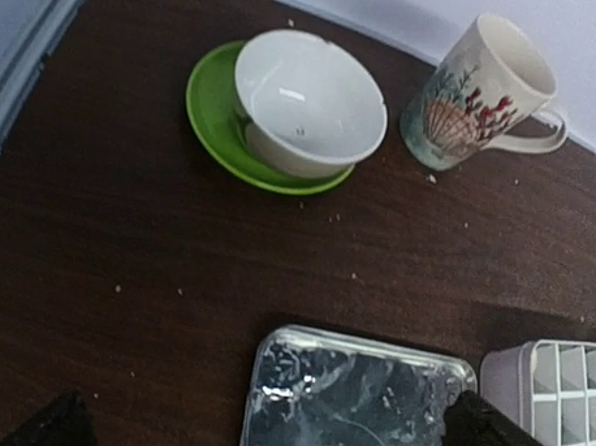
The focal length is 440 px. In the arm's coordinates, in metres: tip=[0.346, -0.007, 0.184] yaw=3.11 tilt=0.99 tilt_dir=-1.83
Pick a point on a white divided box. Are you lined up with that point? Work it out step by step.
White divided box: at (568, 390)
Where the gripper would land, going straight down: (174, 421)
Error right in the image: about 0.323 m
Error up in the image: about 0.003 m
Image right, in the arm's axes = (cos(yaw), sin(yaw)) = (cos(3.11), sin(3.11)) = (-1.000, 0.032)
Image up, in the arm's axes = (-sin(yaw), cos(yaw)) = (-0.032, -1.000)
Move = error right * image right + error up * image up = 0.323 * (-1.000, 0.032) + 0.003 * (-0.032, -1.000) = (-0.323, 0.007) m
Goal = tip + move = (0.346, -0.007) + (-0.323, 0.007) = (0.023, 0.000) m
Distance to move = sqrt((-0.323)^2 + 0.007^2) = 0.323 m
Lined up (within 0.02 m)? 0.323 >= 0.02, so no
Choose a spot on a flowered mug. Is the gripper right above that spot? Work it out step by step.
Flowered mug: at (492, 81)
Where the gripper would land, going straight down: (174, 421)
Error right in the image: about 0.197 m
Error up in the image: about 0.228 m
Image right, in the arm's axes = (cos(yaw), sin(yaw)) = (cos(3.11), sin(3.11)) = (-1.000, 0.032)
Image up, in the arm's axes = (-sin(yaw), cos(yaw)) = (-0.032, -1.000)
Move = error right * image right + error up * image up = 0.197 * (-1.000, 0.032) + 0.228 * (-0.032, -1.000) = (-0.204, -0.222) m
Goal = tip + move = (0.346, -0.007) + (-0.204, -0.222) = (0.142, -0.229) m
Distance to move = sqrt((-0.204)^2 + (-0.222)^2) = 0.301 m
Lined up (within 0.02 m)? 0.301 >= 0.02, so no
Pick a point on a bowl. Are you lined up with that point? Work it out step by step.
Bowl: at (310, 104)
Where the gripper would land, going straight down: (174, 421)
Error right in the image: about 0.082 m
Error up in the image: about 0.242 m
Image right, in the arm's axes = (cos(yaw), sin(yaw)) = (cos(3.11), sin(3.11)) = (-1.000, 0.032)
Image up, in the arm's axes = (-sin(yaw), cos(yaw)) = (-0.032, -1.000)
Move = error right * image right + error up * image up = 0.082 * (-1.000, 0.032) + 0.242 * (-0.032, -1.000) = (-0.090, -0.239) m
Goal = tip + move = (0.346, -0.007) + (-0.090, -0.239) = (0.256, -0.246) m
Distance to move = sqrt((-0.090)^2 + (-0.239)^2) = 0.255 m
Lined up (within 0.02 m)? 0.255 >= 0.02, so no
